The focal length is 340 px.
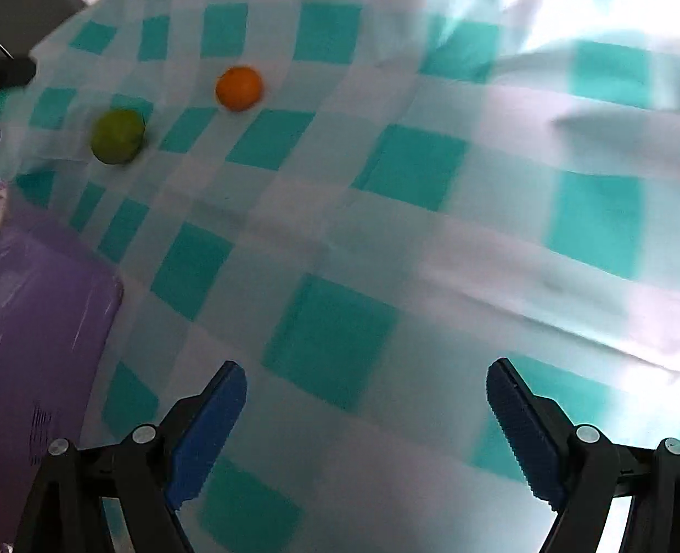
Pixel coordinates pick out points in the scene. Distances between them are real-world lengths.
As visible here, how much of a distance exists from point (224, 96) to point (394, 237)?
0.198 metres

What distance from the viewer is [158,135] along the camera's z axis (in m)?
0.297

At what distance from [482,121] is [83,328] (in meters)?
0.314

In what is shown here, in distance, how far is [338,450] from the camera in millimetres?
148

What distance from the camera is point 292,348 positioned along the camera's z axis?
0.569 feet

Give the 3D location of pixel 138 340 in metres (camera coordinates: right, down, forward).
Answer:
(-0.145, 0.045, 0.209)

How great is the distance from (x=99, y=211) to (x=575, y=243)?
408mm

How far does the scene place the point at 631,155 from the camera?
126 mm

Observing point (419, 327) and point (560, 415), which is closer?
point (560, 415)

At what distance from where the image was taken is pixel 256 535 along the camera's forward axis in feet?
0.464

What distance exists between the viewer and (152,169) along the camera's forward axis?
27.7cm

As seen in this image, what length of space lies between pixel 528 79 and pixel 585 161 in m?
0.075

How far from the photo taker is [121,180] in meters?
0.293

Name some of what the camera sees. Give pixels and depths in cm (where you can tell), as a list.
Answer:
- purple tray [36, 328]
- green fruit [118, 136]: 27.1 cm

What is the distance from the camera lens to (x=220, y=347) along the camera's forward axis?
18.7 centimetres

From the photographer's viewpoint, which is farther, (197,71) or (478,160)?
(197,71)

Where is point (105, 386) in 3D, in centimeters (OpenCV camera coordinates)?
(-18.4, 8.4, 20.7)

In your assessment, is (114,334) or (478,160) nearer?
(478,160)
